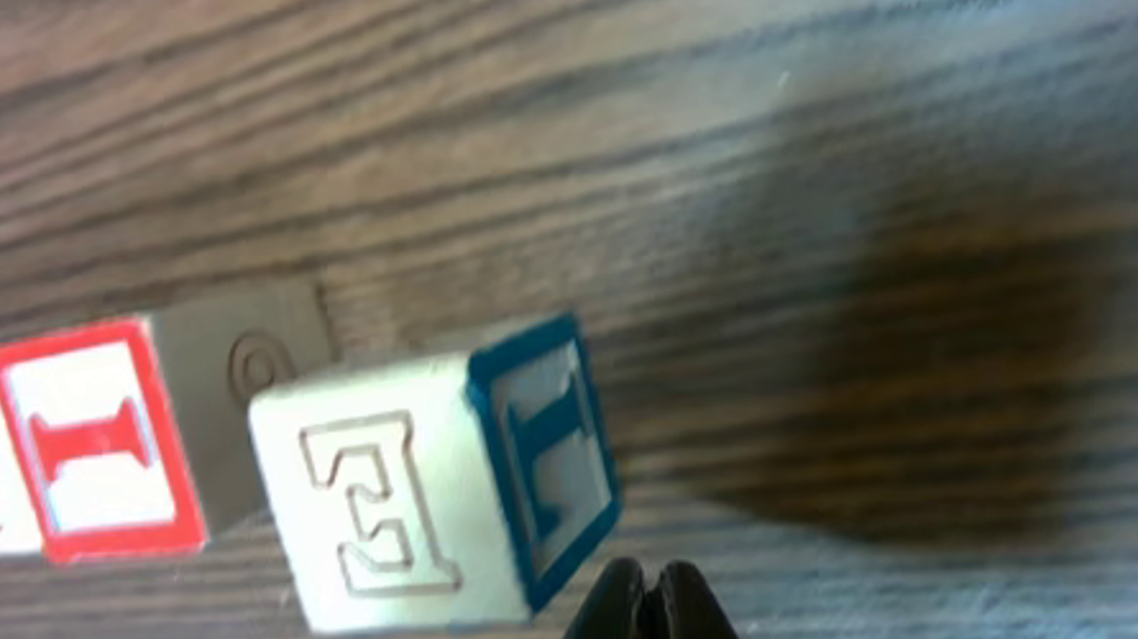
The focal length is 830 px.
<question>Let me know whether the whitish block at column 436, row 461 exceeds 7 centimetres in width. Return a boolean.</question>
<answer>false</answer>
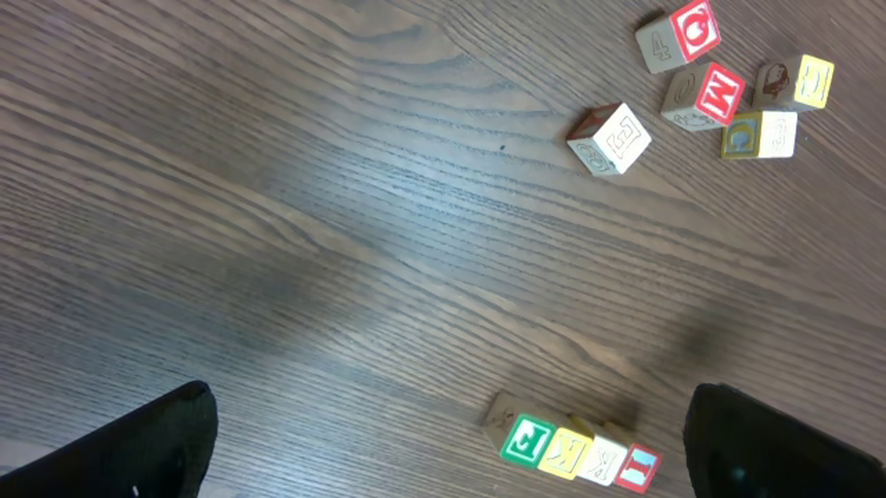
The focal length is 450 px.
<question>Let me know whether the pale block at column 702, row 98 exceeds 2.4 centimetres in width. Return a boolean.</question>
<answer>true</answer>
